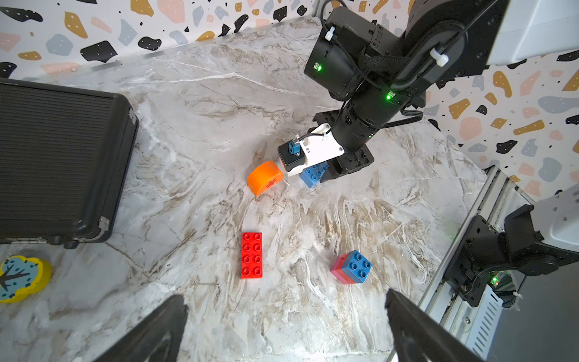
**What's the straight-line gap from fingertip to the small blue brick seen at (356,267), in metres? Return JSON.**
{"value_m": 0.233}

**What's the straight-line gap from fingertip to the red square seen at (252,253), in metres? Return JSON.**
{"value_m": 0.227}

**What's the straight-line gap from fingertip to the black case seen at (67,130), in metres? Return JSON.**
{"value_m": 0.368}

